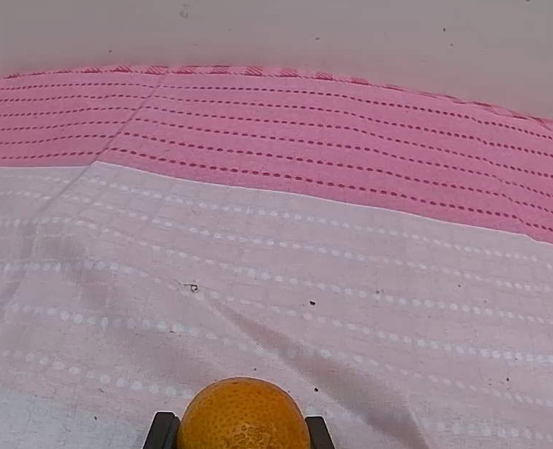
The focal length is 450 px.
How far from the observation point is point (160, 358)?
134mm

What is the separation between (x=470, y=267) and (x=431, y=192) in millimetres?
55

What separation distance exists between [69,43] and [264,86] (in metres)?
0.170

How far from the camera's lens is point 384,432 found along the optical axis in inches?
4.83

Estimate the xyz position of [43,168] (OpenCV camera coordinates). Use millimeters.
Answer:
(-123, -34, 216)

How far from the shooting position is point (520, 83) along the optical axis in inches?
12.41

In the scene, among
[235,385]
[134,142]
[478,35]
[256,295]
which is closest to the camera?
[235,385]

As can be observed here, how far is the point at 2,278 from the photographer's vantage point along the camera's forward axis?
6.06 inches

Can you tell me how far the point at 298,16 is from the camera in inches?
12.13

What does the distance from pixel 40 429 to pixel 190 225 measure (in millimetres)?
104

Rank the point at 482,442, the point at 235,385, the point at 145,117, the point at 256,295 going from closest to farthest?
the point at 235,385, the point at 482,442, the point at 256,295, the point at 145,117

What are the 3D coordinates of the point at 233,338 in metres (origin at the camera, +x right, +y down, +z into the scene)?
(-0.014, 0.038, 0.144)

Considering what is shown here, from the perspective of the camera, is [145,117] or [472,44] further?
[472,44]

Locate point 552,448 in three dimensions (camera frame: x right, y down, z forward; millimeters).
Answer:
(100, 71, 120)

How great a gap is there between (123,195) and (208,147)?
0.196ft

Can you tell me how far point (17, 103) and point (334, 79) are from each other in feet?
0.767

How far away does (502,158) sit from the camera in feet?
0.873

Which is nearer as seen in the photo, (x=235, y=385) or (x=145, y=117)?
(x=235, y=385)

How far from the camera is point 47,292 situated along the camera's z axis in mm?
148

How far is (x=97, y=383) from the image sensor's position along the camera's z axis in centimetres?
12.4

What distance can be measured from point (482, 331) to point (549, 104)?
0.874ft

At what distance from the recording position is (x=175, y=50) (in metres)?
0.328

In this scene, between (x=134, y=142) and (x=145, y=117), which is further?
(x=145, y=117)
